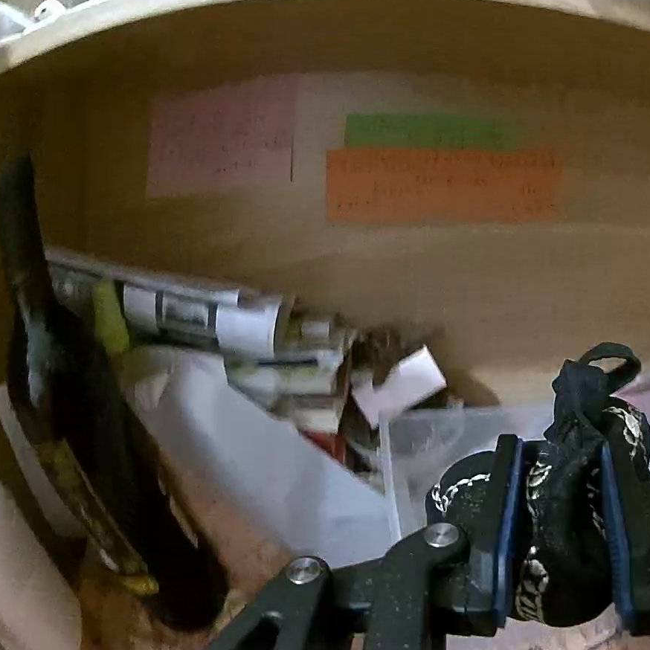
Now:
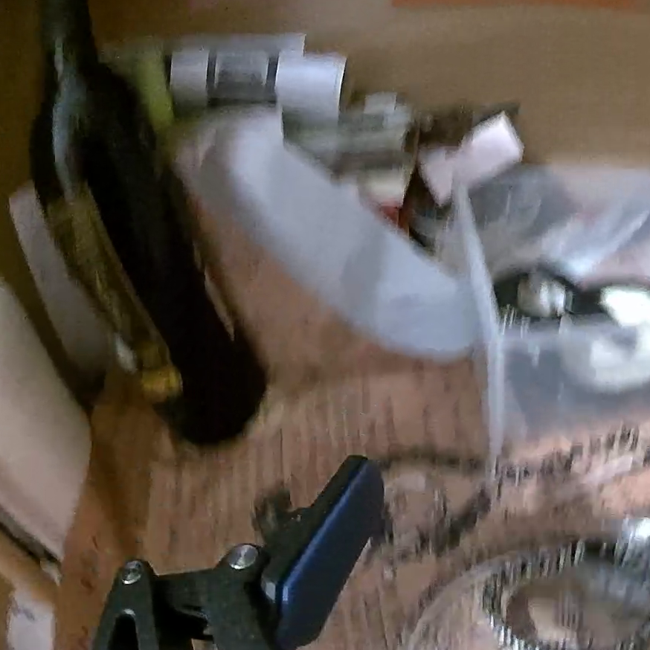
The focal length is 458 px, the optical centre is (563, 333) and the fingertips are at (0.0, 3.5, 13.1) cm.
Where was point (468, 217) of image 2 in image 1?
[388, 453]
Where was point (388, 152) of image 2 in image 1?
[320, 393]
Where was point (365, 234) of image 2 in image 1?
[304, 460]
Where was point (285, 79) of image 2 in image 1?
[224, 324]
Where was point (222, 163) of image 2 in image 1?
[175, 400]
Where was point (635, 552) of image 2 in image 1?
out of view
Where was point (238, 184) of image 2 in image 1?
[190, 418]
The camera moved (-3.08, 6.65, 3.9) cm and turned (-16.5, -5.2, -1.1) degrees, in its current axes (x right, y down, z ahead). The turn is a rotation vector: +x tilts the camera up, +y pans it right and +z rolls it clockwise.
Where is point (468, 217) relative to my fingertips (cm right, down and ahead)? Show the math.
Match in image 1: (388, 453)
Lens distortion: too large to triangulate
Estimated depth ≈ 23.1 cm
Right of the camera ≈ -5.0 cm
Down from the camera ≈ -6.1 cm
From the fingertips = (right, down, depth) - fingertips = (-5.0, -6.1, 23.1) - (0.0, 3.5, 13.1) = (-5.0, -9.6, 10.0) cm
Between the fingers? no
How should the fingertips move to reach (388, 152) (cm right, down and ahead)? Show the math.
Match in image 1: (320, 393)
Lens distortion: too large to triangulate
Estimated depth ≈ 25.5 cm
Right of the camera ≈ -10.9 cm
Down from the camera ≈ -11.3 cm
From the fingertips = (right, down, depth) - fingertips = (-10.9, -11.3, 25.5) - (0.0, 3.5, 13.1) = (-10.9, -14.8, 12.4) cm
Between the fingers? no
